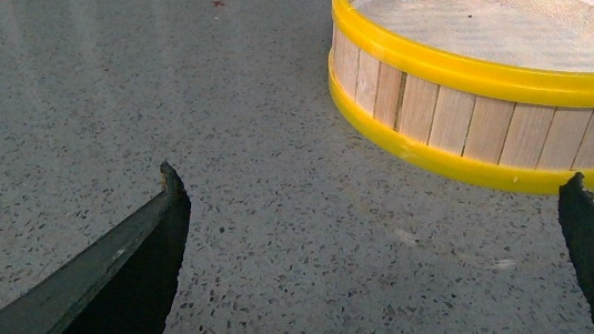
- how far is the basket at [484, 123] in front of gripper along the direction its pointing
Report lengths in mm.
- About 99 millimetres.
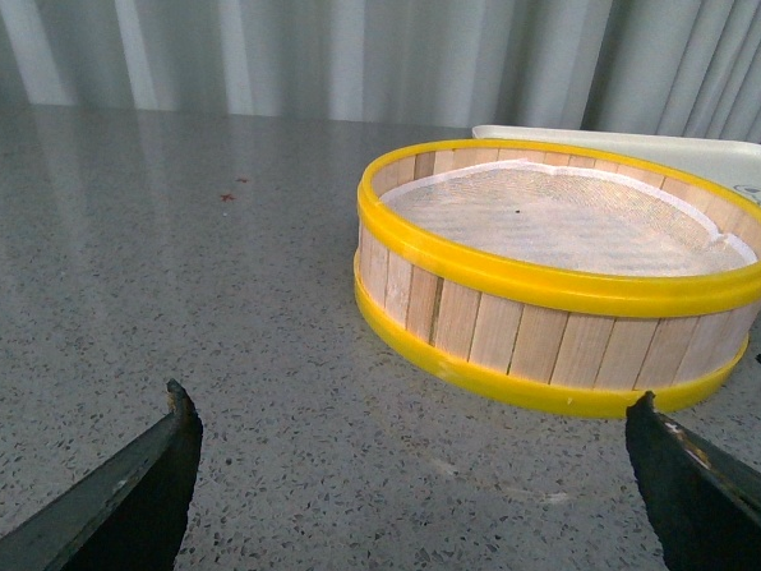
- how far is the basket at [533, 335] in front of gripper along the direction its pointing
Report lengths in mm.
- About 97 millimetres.
